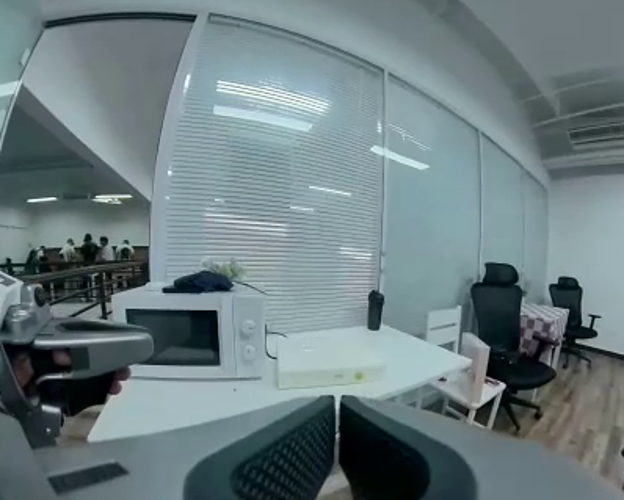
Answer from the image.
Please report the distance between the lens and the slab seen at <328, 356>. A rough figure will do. It's roughly 71 cm from the lens.
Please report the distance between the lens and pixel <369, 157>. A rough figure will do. It's roughly 131 cm from the lens.
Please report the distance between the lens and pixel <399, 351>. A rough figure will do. It's roughly 88 cm from the lens.
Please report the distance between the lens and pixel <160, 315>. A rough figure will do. It's roughly 59 cm from the lens.
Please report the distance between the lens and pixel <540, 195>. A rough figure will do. It's roughly 237 cm from the lens.
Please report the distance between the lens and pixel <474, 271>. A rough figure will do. It's roughly 169 cm from the lens.
